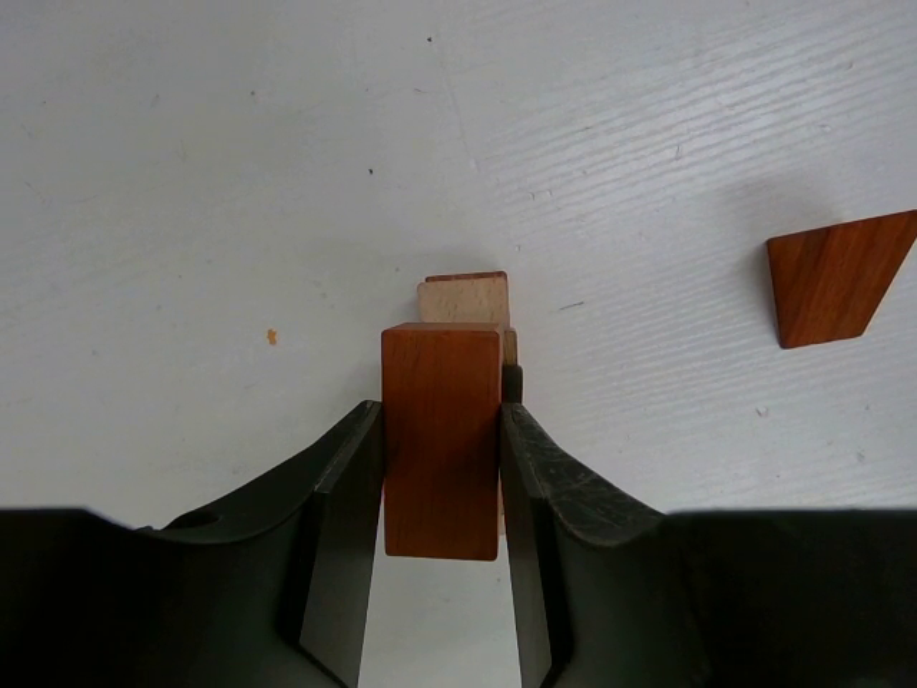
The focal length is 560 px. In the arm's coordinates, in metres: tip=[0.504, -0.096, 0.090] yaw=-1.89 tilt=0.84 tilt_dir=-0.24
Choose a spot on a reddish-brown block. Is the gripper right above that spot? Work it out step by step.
Reddish-brown block: at (442, 437)
Going straight down, the gripper lands at: (440, 413)
Gap right in the picture: about 0.002 m
Gap up in the picture: about -0.005 m
Picture right, in the arm's axes = (cos(yaw), sin(yaw)) = (cos(-1.89), sin(-1.89)) = (-0.314, -0.949)
Picture up, in the arm's axes = (-sin(yaw), cos(yaw)) = (0.949, -0.314)
Move = gap right * picture right + gap up * picture up = 0.002 * (-0.314, -0.949) + (-0.005) * (0.949, -0.314) = (-0.005, 0.000) m
Goal = tip + move = (0.504, -0.096) + (-0.005, 0.000) = (0.499, -0.096) m
Distance to move = sqrt((-0.005)^2 + 0.000^2) = 0.005 m
Lined up (within 0.02 m)? 0.005 < 0.02, so yes
